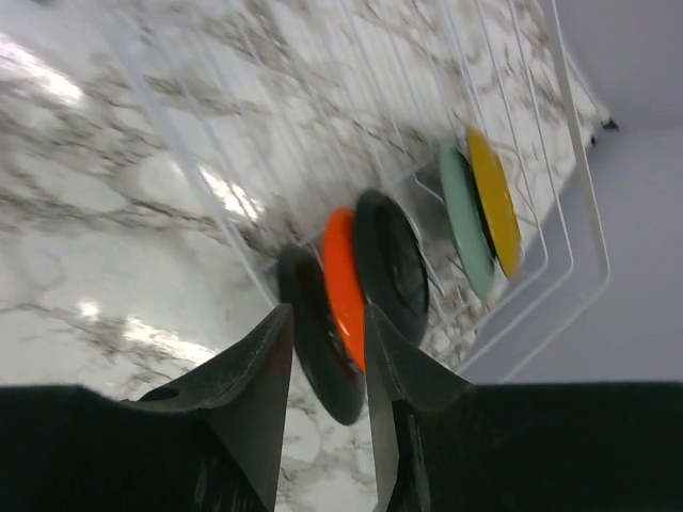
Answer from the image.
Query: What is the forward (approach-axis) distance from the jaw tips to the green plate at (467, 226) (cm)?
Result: 15.3 centimetres
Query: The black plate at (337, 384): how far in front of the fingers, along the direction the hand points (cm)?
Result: 3.9 centimetres
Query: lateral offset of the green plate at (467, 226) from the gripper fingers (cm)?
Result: Right by 10.6 centimetres
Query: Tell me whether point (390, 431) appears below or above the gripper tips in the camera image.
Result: Below
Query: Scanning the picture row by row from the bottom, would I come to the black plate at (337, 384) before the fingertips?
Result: Yes
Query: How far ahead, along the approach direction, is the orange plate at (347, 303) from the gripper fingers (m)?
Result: 0.085 metres
